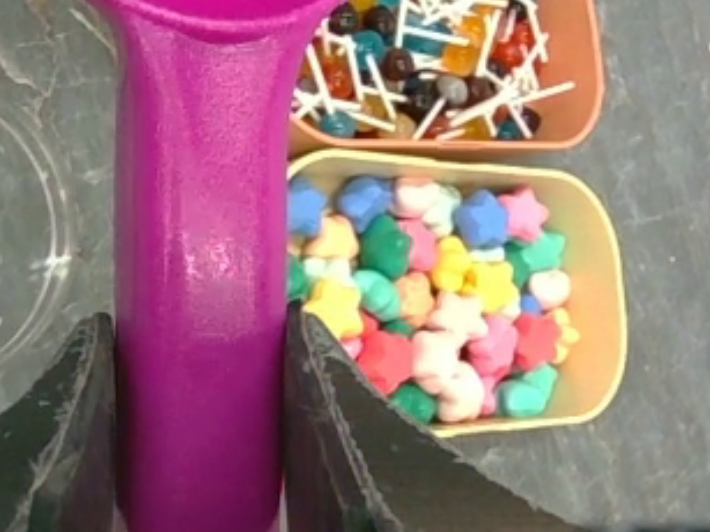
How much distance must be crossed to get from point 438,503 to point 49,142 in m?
0.27

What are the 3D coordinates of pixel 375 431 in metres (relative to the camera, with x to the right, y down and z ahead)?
(0.002, 0.016, 0.100)

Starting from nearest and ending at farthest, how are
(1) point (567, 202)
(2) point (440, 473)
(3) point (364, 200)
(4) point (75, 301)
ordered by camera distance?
(2) point (440, 473) → (4) point (75, 301) → (3) point (364, 200) → (1) point (567, 202)

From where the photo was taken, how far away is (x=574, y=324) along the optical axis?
45.4 cm

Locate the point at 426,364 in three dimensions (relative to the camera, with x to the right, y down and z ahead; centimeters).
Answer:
(2.5, 3.6, 38.1)

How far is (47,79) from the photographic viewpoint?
1.060ft

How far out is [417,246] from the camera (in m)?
0.40

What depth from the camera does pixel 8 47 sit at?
315 millimetres

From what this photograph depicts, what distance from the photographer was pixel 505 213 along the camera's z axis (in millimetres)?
418

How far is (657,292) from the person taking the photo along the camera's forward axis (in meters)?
0.54

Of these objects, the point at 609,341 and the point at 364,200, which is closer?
the point at 364,200

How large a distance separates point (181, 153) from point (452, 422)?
0.29m

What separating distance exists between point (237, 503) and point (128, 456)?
0.02m

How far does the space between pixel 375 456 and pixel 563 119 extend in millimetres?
377

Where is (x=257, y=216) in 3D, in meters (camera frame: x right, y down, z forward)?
(-0.013, -0.007, 0.130)

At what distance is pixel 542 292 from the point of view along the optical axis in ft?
1.45

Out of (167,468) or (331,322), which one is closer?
(167,468)

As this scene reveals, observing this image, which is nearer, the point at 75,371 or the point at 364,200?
the point at 75,371

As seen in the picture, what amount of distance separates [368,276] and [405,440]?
0.929ft

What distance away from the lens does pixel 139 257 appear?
128 millimetres

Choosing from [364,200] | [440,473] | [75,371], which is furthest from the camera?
[364,200]

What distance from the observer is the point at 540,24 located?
1.514 feet
